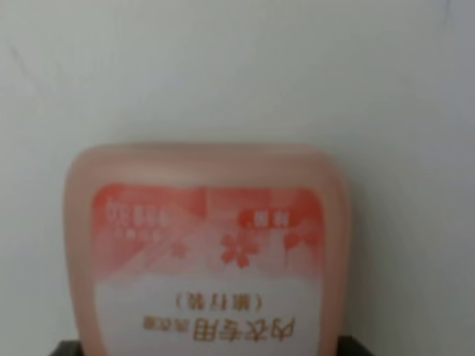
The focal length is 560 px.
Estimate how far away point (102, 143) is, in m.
0.13
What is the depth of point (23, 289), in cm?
14.1
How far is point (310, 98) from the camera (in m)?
0.13
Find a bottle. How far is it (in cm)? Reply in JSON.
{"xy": [207, 269], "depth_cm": 10.3}
